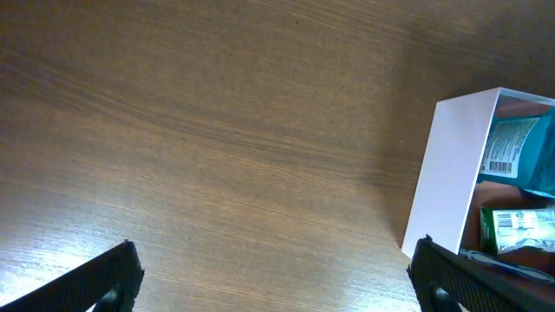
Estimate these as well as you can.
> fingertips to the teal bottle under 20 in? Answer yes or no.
Yes.
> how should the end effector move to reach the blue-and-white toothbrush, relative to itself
12.3 in to the right; 8.2 in down; 6.9 in forward.
